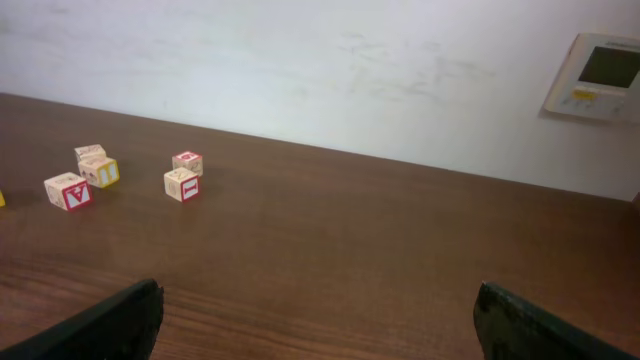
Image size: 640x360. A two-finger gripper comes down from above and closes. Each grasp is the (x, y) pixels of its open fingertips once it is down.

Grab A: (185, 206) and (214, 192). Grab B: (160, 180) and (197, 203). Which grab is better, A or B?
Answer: B

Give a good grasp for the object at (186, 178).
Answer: [[164, 200], [200, 182]]

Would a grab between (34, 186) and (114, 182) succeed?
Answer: No

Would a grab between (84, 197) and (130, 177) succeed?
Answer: No

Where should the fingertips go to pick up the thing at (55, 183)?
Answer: [[46, 208], [94, 189]]

